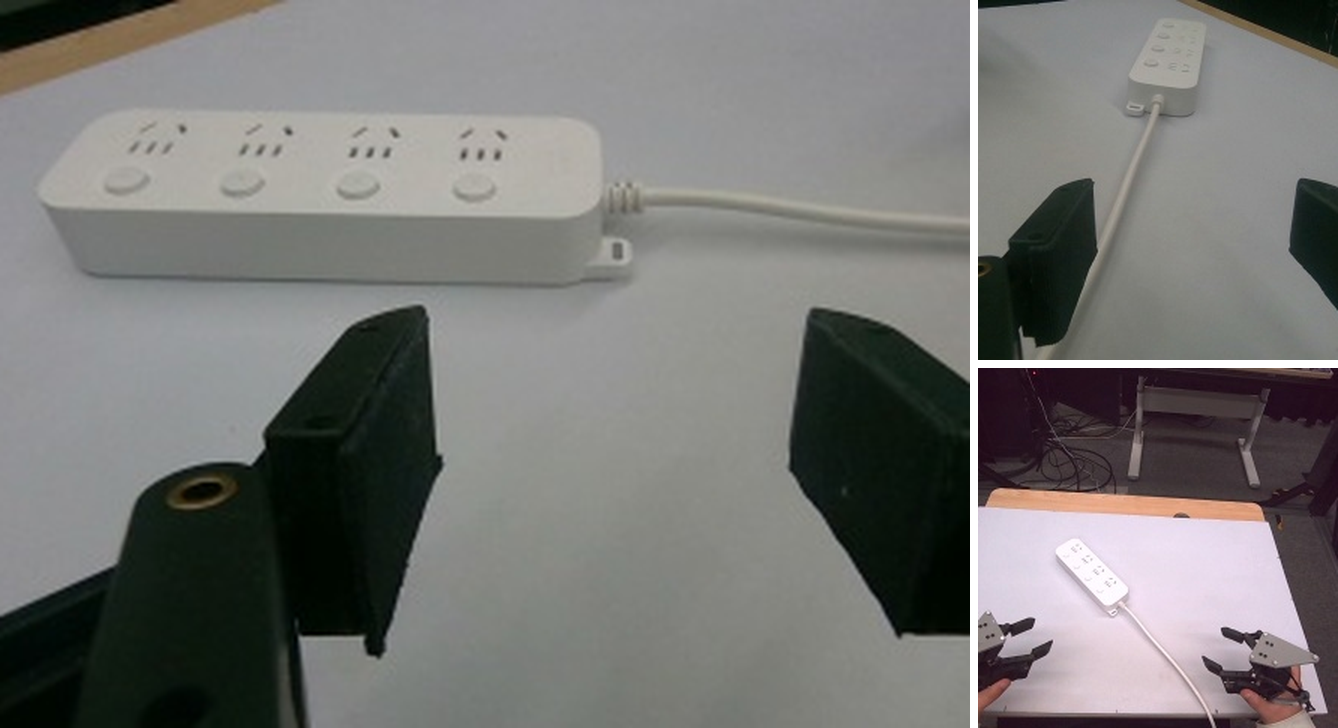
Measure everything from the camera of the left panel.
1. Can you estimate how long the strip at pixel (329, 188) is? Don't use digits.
Two hundred one millimetres.
